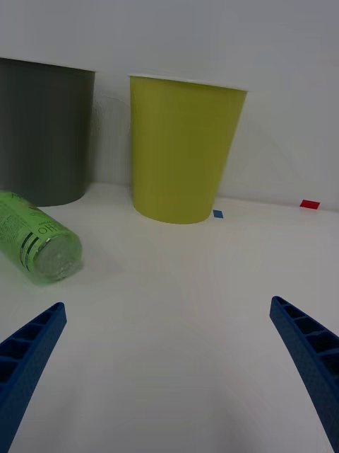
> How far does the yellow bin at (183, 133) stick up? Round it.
0.22 m
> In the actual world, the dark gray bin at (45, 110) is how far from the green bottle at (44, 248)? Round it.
0.24 m
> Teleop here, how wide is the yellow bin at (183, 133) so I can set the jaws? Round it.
0.16 m
